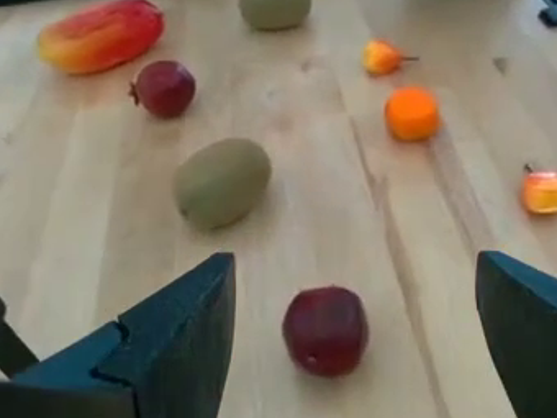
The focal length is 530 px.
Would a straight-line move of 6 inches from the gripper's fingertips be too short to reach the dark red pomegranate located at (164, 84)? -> Yes.
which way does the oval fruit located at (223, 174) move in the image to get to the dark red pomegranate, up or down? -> up
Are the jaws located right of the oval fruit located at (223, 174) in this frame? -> Yes.
